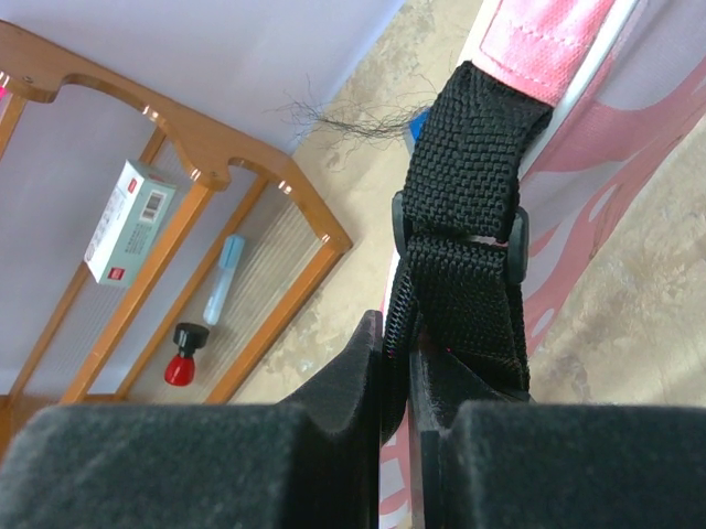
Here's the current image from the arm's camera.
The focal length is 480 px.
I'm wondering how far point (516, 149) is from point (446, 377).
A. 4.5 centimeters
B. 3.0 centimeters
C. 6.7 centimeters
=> A
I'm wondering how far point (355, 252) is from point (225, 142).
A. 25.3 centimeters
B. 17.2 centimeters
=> B
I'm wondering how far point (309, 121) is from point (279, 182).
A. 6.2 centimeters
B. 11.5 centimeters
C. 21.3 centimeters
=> B
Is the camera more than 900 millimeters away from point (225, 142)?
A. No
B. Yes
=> A
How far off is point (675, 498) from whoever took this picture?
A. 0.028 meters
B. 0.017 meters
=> A
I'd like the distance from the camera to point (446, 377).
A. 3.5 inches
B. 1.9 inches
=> A
